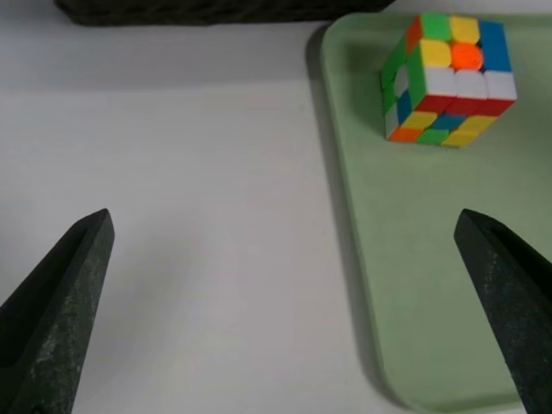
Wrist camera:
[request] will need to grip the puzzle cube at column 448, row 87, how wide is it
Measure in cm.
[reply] 8.2 cm.
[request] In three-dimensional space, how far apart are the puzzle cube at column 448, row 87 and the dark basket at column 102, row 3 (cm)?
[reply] 21.0 cm.
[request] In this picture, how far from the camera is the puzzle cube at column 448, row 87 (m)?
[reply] 0.257 m.
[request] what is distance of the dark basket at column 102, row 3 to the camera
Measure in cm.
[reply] 27.9 cm.
